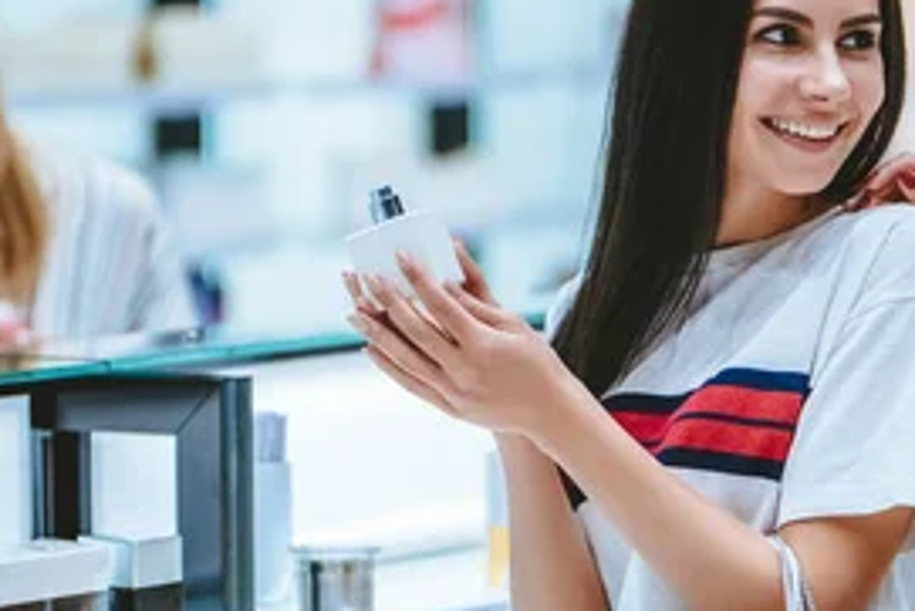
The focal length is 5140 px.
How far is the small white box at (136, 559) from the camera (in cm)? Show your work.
Opposite edges: (77, 540), (181, 542)
True span ~ 8.3 cm
Apparent span = sqrt((181 - 77)**2 + (542 - 540)**2) = 104 px
Distance = focal length * true span / apparent span = 5140 * 8.3 / 104 = 410.2 cm
